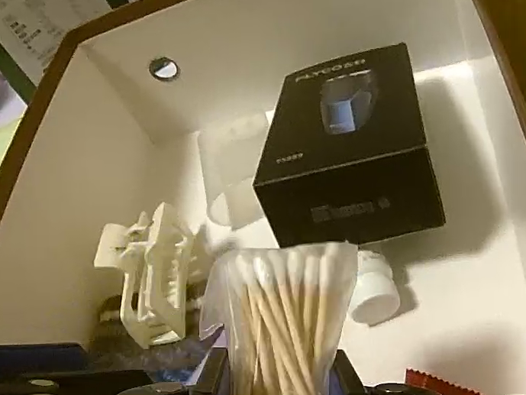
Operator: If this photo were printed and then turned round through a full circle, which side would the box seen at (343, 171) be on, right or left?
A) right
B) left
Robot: A)
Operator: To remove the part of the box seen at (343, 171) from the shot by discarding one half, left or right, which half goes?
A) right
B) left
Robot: A)
